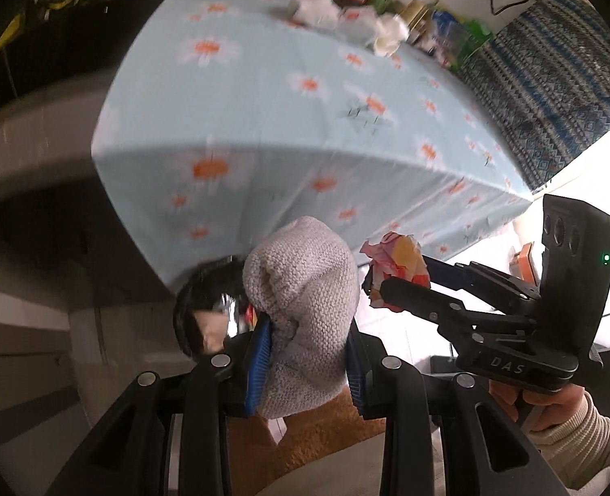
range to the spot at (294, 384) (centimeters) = 9.6
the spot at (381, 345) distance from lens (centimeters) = 8.6
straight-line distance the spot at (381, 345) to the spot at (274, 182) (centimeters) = 15.6
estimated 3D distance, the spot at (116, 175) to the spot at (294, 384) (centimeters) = 16.2
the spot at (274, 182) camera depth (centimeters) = 20.1
